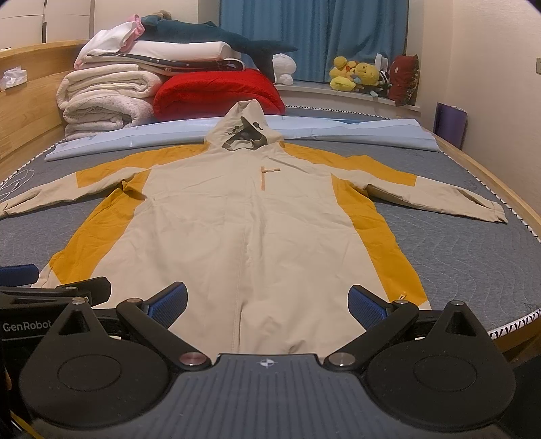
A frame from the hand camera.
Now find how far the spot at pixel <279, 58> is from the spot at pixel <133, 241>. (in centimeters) Looks like 151 cm.
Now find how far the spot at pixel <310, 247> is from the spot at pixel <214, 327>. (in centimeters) Looks like 20 cm.
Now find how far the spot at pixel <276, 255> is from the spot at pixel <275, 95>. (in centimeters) Looks like 89 cm.
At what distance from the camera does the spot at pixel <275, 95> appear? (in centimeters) 102 cm or so.
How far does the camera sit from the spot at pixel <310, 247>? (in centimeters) Somewhere near 41 cm.
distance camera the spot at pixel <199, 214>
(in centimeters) Looks like 48 cm.
